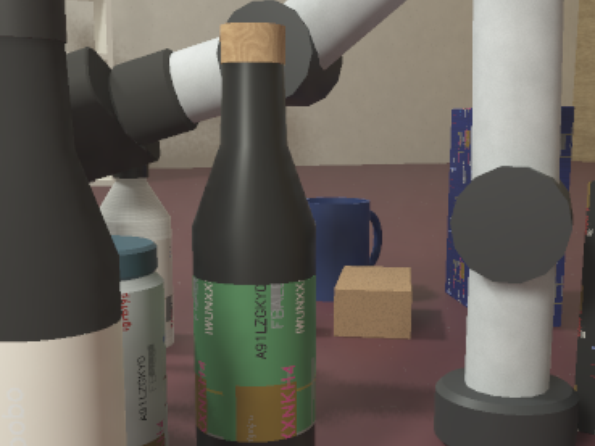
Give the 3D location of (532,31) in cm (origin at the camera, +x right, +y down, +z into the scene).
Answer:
(12.3, -10.0, 42.2)

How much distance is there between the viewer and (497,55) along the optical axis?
42.9 centimetres

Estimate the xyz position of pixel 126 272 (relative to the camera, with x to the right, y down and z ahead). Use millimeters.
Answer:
(-82, 24, 385)

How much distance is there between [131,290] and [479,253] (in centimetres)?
18.6

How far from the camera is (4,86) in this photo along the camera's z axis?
0.268 meters

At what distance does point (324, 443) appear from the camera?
18.37 inches

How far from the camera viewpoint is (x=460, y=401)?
445 mm

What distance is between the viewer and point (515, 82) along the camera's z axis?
0.425m

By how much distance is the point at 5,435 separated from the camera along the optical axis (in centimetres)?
26.7

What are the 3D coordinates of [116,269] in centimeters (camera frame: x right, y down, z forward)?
(-6.5, 1.7, 28.9)

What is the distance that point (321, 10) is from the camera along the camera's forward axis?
1.601ft

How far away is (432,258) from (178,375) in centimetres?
61.4

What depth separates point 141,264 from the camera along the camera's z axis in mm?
392

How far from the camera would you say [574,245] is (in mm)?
1266
